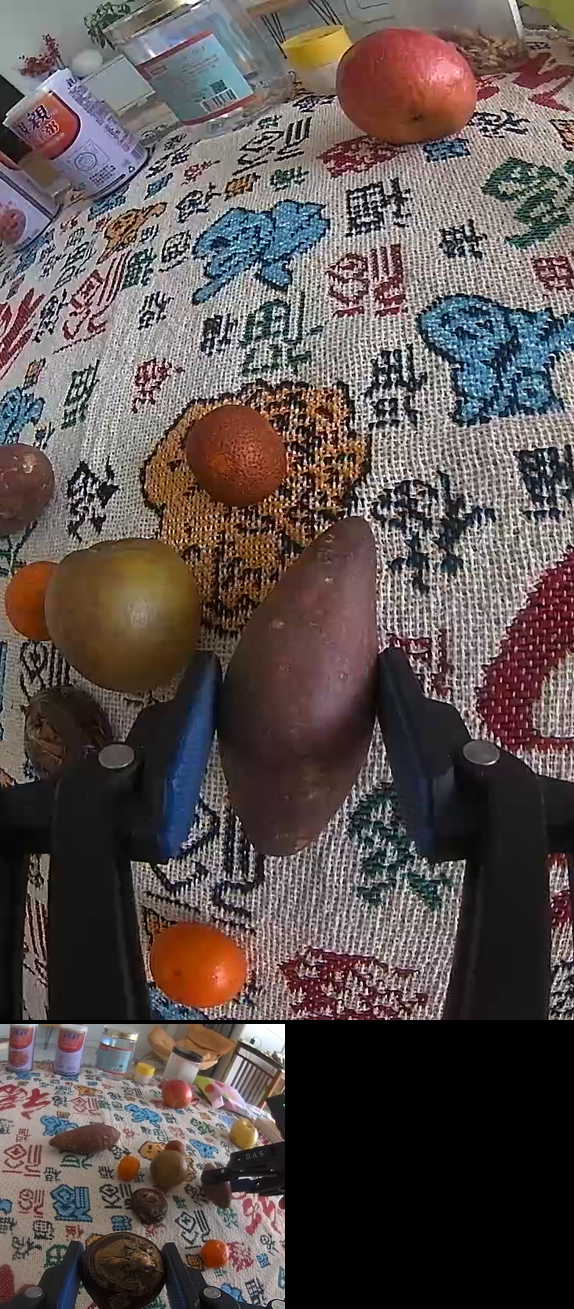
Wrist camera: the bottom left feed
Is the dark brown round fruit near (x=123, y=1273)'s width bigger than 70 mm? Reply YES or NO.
NO.
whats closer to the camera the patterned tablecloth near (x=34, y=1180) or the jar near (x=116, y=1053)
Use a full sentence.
Between the patterned tablecloth near (x=34, y=1180) and the jar near (x=116, y=1053), the one more in the foreground is the patterned tablecloth.
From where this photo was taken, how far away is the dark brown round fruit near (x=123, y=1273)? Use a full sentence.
From where the picture was taken, the dark brown round fruit near (x=123, y=1273) is about 9.5 cm away.
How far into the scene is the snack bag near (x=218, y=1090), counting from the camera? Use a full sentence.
From the viewpoint of this photo, the snack bag near (x=218, y=1090) is 54.7 cm away.
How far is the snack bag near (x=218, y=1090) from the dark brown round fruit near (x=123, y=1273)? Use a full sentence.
The distance of the snack bag near (x=218, y=1090) from the dark brown round fruit near (x=123, y=1273) is about 60.4 cm.
